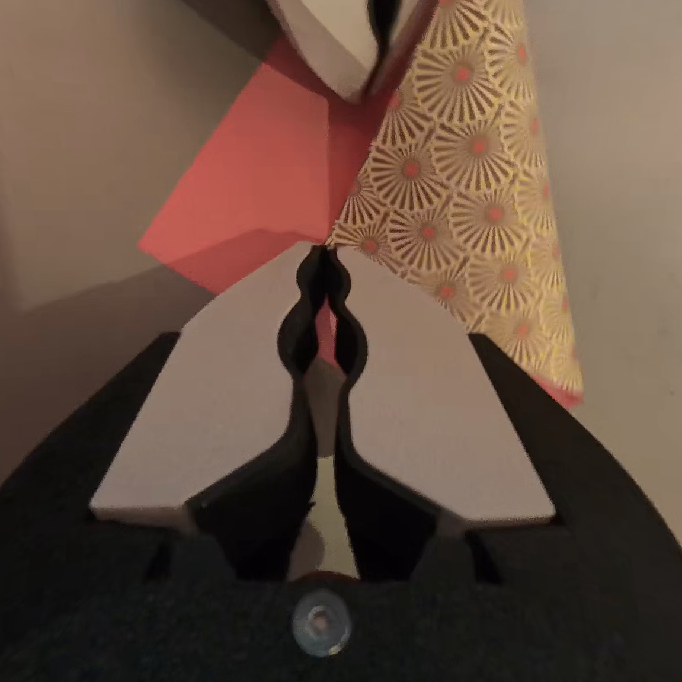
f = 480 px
> Could you estimate how far the spot at pixel (313,56) is from the camera? Tell me briefly.
I'd estimate 11.5 cm.
> How far does the camera sit from the spot at pixel (346,126)? Tell me briefly.
About 14.2 cm from the camera.
> Could you estimate how far the paper at pixel (466,154) is from the camera? Tell me briefly.
Roughly 11.7 cm.
> Quick sanity check: the spot at pixel (392,515) more than 13 cm out from the camera? (yes/no)
No
> For this photo, is the spot at pixel (254,163) or the spot at pixel (667,284) closer to the camera? Tell me briefly.
It looks like the spot at pixel (254,163) is nearer.
> How far is the paper at pixel (466,154) away from the spot at pixel (254,163)? Tell me briefly.
That's roughly 5.9 cm.
